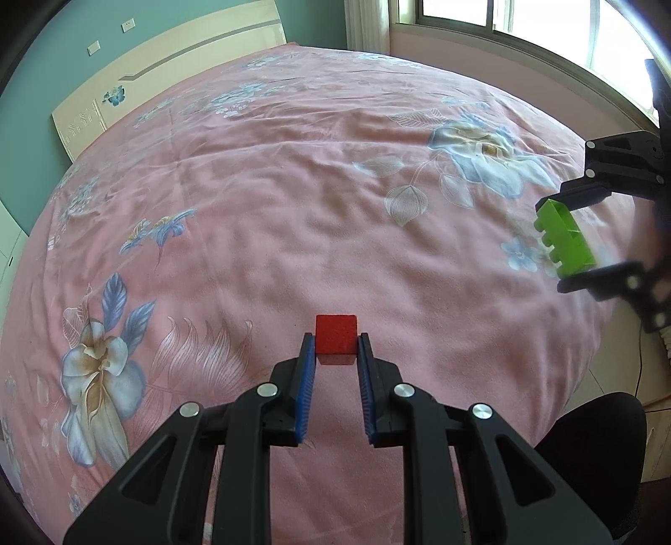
which is nearer, the spot at column 184, row 261 or the spot at column 505, row 283
Answer:
The spot at column 505, row 283.
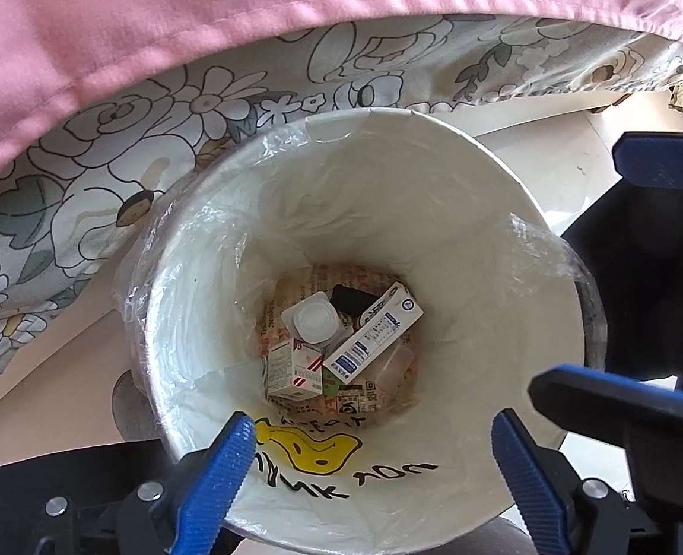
which is nearer, the spot at column 425, row 546 or the spot at column 503, row 341
Answer:
The spot at column 425, row 546.
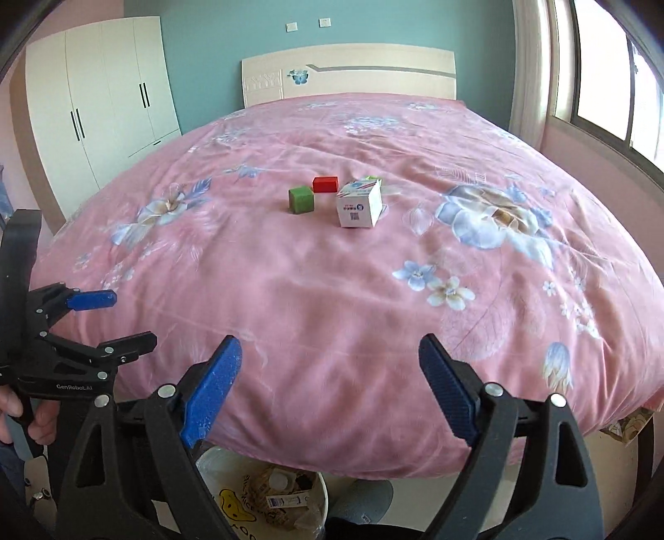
which is nearer, the spot at column 501, row 353 or the spot at column 215, row 128
Answer:
The spot at column 501, row 353.
